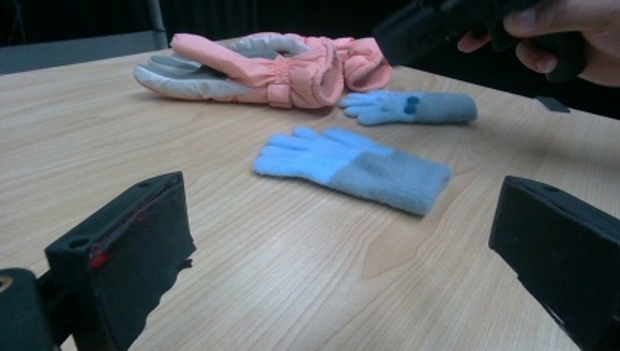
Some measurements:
Compute the norm of the vector from the spot at pixel (171,221) to the light blue knit glove seen at (351,168).
(1) 150 millimetres
(2) 70 millimetres
Answer:
(1) 150 millimetres
Compute the norm of the vector from the spot at pixel (220,288) to the spot at pixel (356,157).
(1) 855 millimetres
(2) 242 millimetres
(3) 455 millimetres
(4) 128 millimetres
Answer:
(4) 128 millimetres
Compute the norm of the vector from the spot at pixel (206,291) to the spot at pixel (391,151).
(1) 86 millimetres
(2) 163 millimetres
Answer:
(2) 163 millimetres
Compute the norm of the vector from the spot at pixel (57,69) to the spot at pixel (10,215).
(1) 306 millimetres
(2) 97 millimetres
(3) 172 millimetres
Answer:
(1) 306 millimetres
distance from camera to the spot at pixel (391,151)?
(1) 244 millimetres
(2) 153 millimetres
Answer:
(1) 244 millimetres
